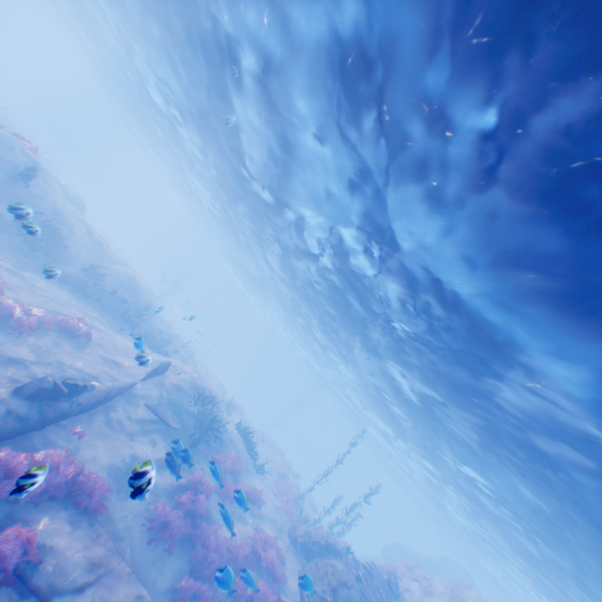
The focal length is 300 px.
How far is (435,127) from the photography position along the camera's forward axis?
719 centimetres

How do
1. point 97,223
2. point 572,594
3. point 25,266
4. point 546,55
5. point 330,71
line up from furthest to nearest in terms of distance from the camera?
point 97,223 → point 572,594 → point 25,266 → point 330,71 → point 546,55

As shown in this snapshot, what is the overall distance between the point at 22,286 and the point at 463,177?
17.2 meters

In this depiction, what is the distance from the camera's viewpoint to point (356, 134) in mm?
9398

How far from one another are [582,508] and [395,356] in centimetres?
952

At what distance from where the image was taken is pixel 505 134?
6.07 metres

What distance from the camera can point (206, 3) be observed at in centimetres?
1155

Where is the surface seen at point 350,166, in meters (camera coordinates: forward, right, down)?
(10.57, 1.73, -4.74)

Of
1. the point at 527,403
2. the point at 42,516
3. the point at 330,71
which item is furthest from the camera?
the point at 527,403

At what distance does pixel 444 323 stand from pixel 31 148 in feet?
75.4

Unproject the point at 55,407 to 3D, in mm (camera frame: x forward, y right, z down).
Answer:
(8891, -7238, 3153)

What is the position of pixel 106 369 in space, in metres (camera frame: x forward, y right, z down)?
(12.54, -8.09, 2.84)

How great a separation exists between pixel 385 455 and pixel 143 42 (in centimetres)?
5223

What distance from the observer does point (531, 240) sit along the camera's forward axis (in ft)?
22.9

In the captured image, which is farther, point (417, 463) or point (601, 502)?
point (417, 463)

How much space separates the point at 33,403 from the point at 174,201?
6472 cm

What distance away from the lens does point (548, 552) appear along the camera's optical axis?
1736cm

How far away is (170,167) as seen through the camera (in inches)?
1642

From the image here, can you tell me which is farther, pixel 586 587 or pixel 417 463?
pixel 417 463

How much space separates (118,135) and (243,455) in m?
90.2

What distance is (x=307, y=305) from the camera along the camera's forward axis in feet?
89.8

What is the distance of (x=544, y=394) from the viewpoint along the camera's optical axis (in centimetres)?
975

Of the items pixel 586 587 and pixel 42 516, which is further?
pixel 586 587
